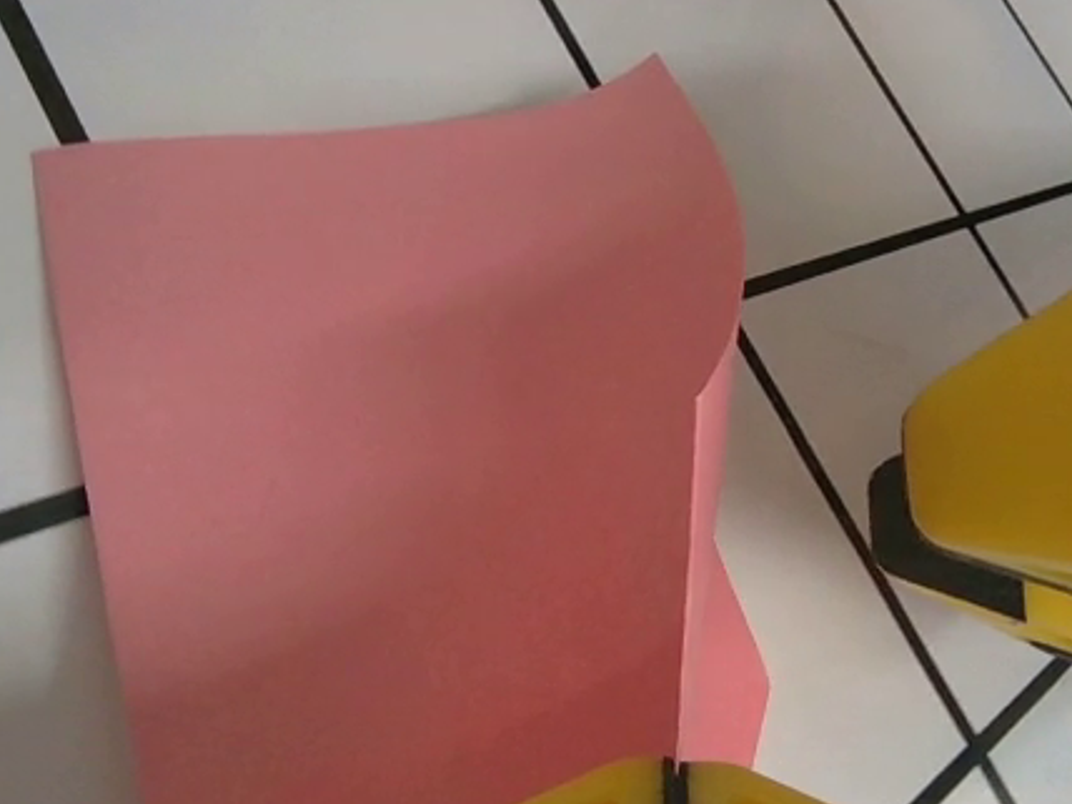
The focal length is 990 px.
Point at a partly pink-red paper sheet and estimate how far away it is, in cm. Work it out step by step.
Position in the image: (396, 376)
Endpoints: (108, 596), (713, 504)
Size in pixels = sqrt((713 - 108)^2 + (596 - 504)^2) = 612 px
Physical size ≈ 9.2 cm
Depth = focal length * physical size / size in pixels = 990 * 9.2 / 612 = 14.9 cm
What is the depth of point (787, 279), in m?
0.212
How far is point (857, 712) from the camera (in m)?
0.175
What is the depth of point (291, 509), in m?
0.134
